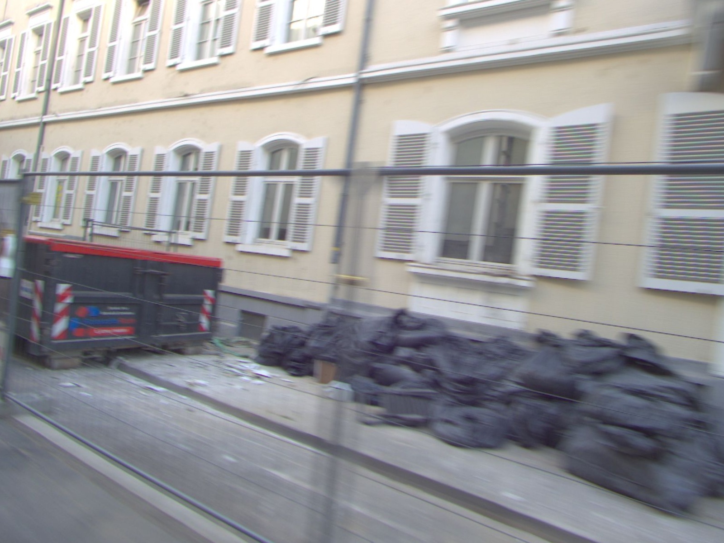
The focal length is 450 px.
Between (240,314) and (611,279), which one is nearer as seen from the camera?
(611,279)

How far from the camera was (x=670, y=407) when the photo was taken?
13.1 feet

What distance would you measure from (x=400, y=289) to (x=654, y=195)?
3.63 m

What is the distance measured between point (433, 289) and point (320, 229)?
2.49 meters

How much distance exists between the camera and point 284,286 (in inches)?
331

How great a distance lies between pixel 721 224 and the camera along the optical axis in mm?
4807

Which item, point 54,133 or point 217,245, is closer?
point 217,245

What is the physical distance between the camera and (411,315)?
6.81m

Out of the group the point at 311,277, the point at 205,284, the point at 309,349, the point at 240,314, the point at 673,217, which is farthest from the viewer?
the point at 240,314

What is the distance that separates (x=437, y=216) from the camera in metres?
6.88

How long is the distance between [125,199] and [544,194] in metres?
10.1

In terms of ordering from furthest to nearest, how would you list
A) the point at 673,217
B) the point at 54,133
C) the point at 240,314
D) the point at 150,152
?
the point at 54,133 → the point at 150,152 → the point at 240,314 → the point at 673,217

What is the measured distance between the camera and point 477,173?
171 cm

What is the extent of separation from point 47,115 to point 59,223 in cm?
338

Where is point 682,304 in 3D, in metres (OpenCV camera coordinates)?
(3.73, 0.37, 5.00)

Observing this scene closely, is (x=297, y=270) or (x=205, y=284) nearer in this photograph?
(x=205, y=284)

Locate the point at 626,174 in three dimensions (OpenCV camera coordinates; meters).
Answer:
(0.89, -0.32, 1.47)

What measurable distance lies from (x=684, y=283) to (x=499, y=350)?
88.0 inches

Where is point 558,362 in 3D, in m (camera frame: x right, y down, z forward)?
(2.26, 1.01, 4.98)

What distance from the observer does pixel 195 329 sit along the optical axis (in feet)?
23.7

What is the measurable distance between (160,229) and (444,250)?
7042 mm

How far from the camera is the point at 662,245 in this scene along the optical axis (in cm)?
511

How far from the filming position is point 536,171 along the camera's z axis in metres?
1.48
